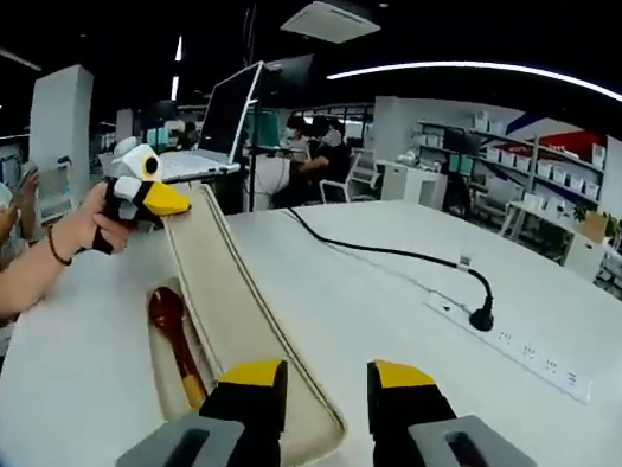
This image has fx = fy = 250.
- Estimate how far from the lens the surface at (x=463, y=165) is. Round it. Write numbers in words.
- ten feet
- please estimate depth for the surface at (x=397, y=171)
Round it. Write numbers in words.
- ten feet
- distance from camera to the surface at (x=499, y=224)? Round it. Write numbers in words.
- ten feet
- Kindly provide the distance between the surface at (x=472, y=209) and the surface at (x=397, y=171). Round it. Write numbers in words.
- five feet
